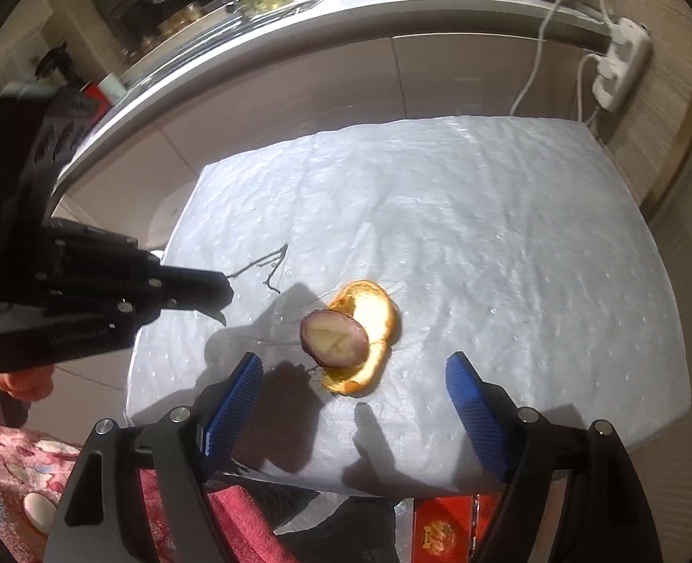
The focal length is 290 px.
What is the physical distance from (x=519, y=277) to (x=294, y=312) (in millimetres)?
187

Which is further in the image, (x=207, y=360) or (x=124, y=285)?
(x=207, y=360)

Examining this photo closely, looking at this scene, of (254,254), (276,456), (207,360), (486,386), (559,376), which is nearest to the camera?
(486,386)

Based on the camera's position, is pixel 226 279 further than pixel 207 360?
No

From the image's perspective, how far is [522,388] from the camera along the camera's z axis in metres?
0.164

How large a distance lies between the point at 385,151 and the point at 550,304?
0.766 feet

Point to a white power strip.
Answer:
(620, 64)

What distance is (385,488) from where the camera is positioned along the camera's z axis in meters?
0.166

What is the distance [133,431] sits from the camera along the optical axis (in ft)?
0.208

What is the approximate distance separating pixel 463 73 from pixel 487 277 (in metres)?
0.323

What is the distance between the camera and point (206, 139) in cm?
45.9

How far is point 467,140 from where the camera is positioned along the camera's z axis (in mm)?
283

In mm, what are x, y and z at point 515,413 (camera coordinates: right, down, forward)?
(52, 41, 71)

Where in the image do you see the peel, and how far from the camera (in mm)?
(371, 313), 206 mm

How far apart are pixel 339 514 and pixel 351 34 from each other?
0.844 meters

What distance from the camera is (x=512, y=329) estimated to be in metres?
0.185

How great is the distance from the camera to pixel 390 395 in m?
0.189

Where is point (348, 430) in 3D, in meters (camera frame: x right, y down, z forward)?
(0.001, 0.105, 0.185)

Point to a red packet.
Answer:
(444, 536)

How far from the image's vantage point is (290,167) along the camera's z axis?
13.28 inches
